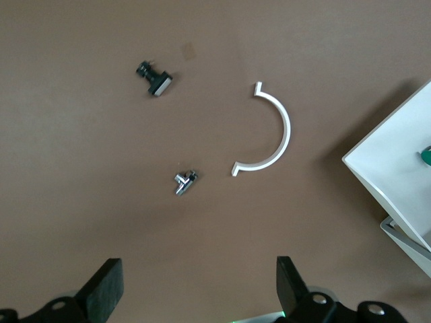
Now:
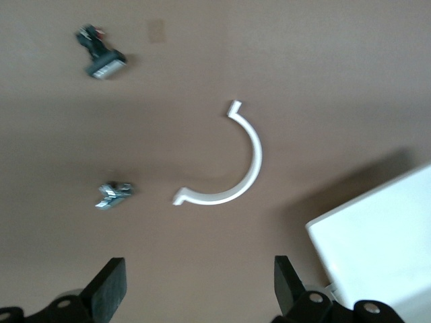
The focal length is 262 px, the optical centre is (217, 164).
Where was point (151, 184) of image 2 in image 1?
[210, 165]
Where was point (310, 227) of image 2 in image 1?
[345, 159]
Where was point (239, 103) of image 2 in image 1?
[260, 83]
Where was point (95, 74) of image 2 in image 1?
[154, 94]
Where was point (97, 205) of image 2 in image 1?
[175, 193]
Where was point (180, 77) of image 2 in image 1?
[213, 78]
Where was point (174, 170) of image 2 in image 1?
[225, 150]
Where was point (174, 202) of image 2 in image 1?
[232, 176]
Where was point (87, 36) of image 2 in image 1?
[144, 69]
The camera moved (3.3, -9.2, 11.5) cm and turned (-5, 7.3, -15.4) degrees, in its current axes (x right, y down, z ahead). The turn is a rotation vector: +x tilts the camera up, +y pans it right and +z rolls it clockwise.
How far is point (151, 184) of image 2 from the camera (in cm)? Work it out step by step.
In image 1: (210, 165)
Lens distortion: small
Without the rotation = (210, 165) rotated by (5, -7.3, 15.4) degrees = (180, 136)
Shift in y = 136 − 184 = -48 px
Pixels from centre = 136 − 164 = -28 px
Depth = (focal length × move down − pixels from centre × move ahead) ÷ shift = (262 × (-9.2) − (-28) × 11.5) ÷ (-48) = (-2410.4 − (-322)) ÷ (-48) = -2088.4 ÷ (-48) = 43.5 cm
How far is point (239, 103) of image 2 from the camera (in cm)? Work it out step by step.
In image 1: (260, 83)
Lens distortion: small
Without the rotation = (260, 83) rotated by (5, -7.3, 15.4) degrees = (251, 69)
Shift in y = 69 − 103 = -34 px
Pixels from centre = 69 − 164 = -95 px
Depth = (focal length × move down − pixels from centre × move ahead) ÷ shift = (262 × (-9.2) − (-95) × 11.5) ÷ (-34) = (-2410.4 − (-1092.5)) ÷ (-34) = -1317.9 ÷ (-34) = 38.8 cm
